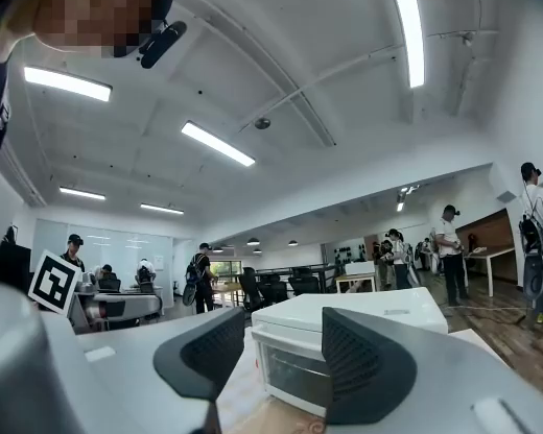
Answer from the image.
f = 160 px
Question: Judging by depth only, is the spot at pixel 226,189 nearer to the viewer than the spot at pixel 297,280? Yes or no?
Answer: no

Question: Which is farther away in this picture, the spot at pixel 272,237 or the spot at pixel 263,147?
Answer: spot at pixel 272,237

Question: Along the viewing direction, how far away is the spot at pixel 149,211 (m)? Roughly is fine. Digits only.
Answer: 4.6

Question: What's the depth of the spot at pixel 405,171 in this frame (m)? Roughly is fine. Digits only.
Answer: 2.1

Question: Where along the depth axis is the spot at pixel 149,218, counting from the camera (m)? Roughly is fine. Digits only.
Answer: 4.6

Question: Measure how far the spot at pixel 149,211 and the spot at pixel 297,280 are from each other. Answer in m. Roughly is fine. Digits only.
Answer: 5.2

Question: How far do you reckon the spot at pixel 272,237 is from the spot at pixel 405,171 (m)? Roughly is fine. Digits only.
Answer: 4.2

